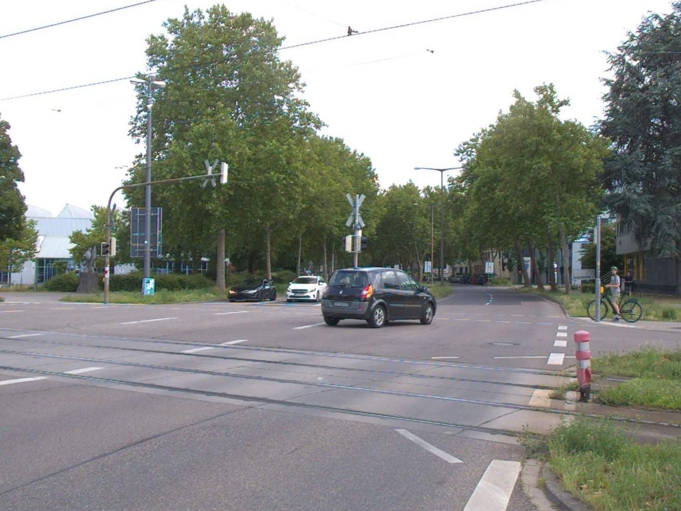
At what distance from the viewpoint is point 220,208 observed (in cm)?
4676

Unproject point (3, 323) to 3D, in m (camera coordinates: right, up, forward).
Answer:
(-9.41, -1.83, 21.60)

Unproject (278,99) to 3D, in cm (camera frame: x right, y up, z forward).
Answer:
(-417, 1001, 5147)

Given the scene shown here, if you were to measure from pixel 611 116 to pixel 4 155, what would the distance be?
4274 centimetres

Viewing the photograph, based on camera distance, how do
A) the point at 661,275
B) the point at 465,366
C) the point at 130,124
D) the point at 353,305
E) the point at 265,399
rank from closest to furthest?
the point at 265,399 < the point at 465,366 < the point at 353,305 < the point at 130,124 < the point at 661,275

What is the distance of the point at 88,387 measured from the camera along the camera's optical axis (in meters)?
10.0

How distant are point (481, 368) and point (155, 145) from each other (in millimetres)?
40468

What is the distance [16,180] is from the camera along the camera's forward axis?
55.7 m

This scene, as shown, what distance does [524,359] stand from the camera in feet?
44.3

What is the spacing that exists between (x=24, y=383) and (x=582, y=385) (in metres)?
7.41

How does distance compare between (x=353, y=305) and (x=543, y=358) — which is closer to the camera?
(x=543, y=358)

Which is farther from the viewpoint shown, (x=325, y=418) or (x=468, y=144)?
(x=468, y=144)

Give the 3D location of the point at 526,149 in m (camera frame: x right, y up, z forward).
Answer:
(11.07, 6.05, 44.78)

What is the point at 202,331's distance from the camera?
19.1m

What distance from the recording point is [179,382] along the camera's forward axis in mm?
10604

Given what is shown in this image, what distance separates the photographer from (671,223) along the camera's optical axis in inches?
1778

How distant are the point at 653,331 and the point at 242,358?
42.8ft

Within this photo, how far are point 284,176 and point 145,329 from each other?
2795 centimetres

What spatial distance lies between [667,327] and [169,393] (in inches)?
708

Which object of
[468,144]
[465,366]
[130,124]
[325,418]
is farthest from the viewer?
[468,144]

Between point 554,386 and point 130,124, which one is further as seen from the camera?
point 130,124

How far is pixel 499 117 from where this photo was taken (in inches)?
1878

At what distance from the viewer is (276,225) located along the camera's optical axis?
66938 mm
